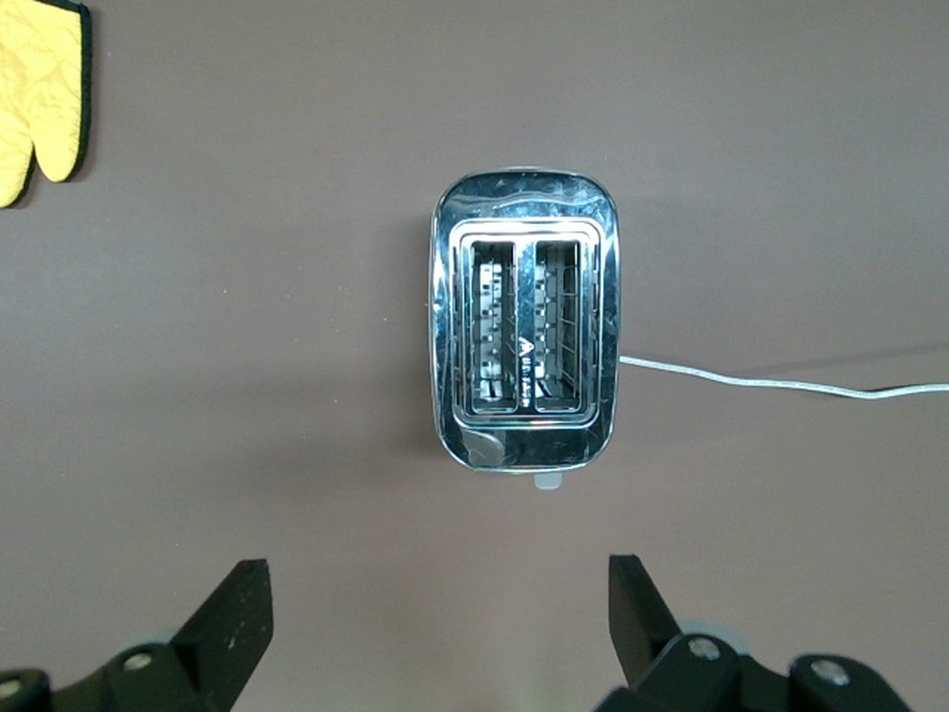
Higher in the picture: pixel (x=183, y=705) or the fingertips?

The fingertips

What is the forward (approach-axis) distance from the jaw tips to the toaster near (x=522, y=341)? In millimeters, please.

Around 315 millimeters

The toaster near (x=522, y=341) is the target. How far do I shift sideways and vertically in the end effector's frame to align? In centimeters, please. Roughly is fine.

Right 5 centimeters, up 4 centimeters

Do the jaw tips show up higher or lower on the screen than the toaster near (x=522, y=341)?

Lower

